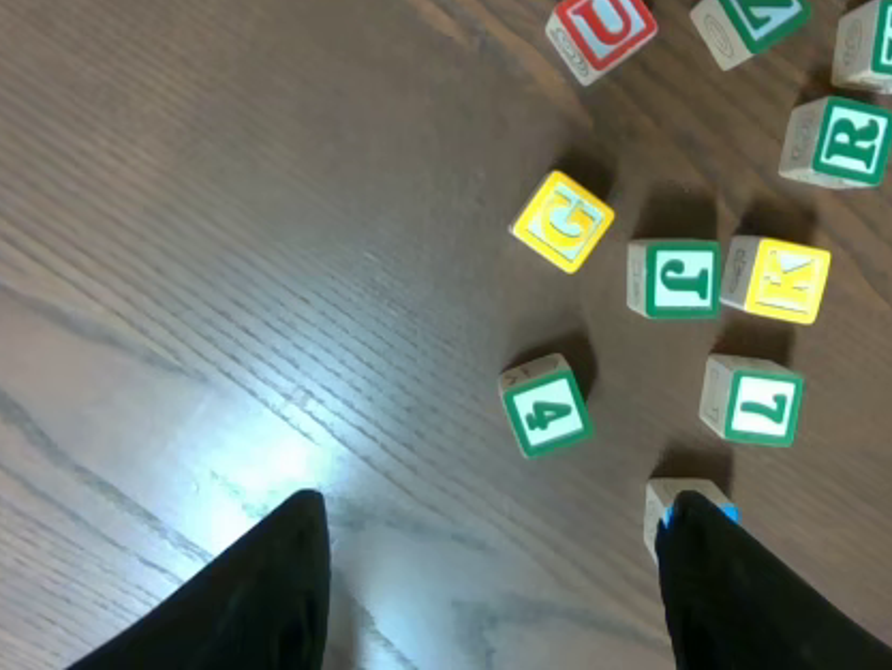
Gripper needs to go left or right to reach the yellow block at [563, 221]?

right

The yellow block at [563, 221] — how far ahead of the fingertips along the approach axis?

18.1cm

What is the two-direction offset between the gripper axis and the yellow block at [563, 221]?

right 2.8cm / down 2.3cm

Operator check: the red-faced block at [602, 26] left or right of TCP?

right

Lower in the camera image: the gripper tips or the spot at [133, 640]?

the spot at [133, 640]

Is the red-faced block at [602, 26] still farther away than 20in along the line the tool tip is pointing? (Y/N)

N

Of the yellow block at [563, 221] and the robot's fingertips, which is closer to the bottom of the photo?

the robot's fingertips

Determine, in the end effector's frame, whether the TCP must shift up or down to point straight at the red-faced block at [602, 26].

up

